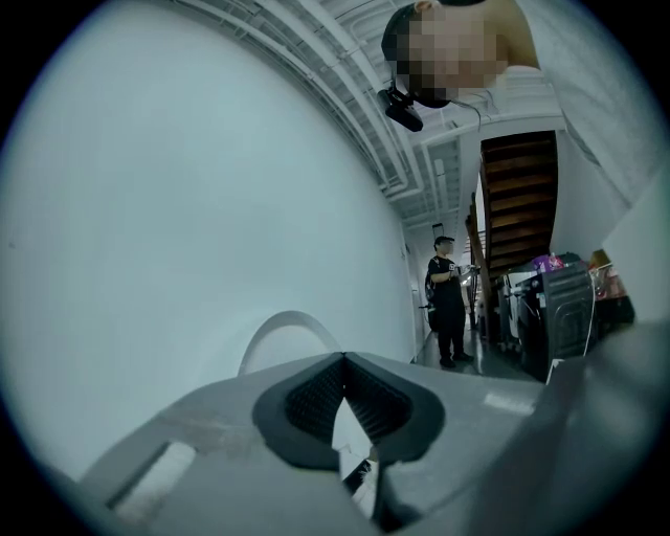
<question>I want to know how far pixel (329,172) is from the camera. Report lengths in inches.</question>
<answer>33.5</answer>
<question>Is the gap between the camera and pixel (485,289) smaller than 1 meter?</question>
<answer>no</answer>
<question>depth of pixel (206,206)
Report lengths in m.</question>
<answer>0.308</answer>
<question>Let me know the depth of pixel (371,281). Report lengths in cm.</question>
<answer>101.7</answer>
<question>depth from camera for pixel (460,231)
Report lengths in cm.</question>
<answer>297.8</answer>
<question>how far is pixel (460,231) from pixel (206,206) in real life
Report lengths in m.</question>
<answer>4.131</answer>
